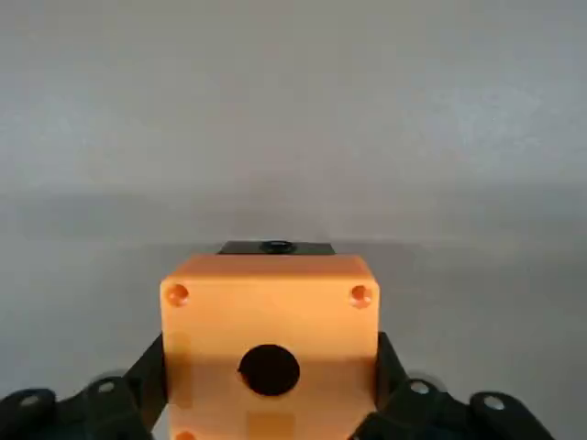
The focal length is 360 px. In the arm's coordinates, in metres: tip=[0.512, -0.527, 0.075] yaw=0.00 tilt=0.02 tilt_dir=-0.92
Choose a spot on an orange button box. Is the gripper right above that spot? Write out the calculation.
Orange button box: pixel (270, 312)
Where the gripper would land: (276, 340)
Offset right in the picture ≈ 0.000 m
Offset up in the picture ≈ 0.025 m
Picture right, in the arm's axes = (cos(yaw), sin(yaw)) = (cos(0.00), sin(0.00)) = (1.000, 0.000)
Picture up, in the arm's axes = (-sin(yaw), cos(yaw)) = (0.000, 1.000)
Move = offset right × picture right + offset up × picture up = 0.000 × (1.000, 0.000) + 0.025 × (0.000, 1.000) = (0.000, 0.025) m
New position = tip + move = (0.512, -0.527) + (0.000, 0.025) = (0.512, -0.502) m
Distance to move = √(0.000² + 0.025²) = 0.025 m
Lined up (within 0.02 m)? 0.025 ≥ 0.02, so no
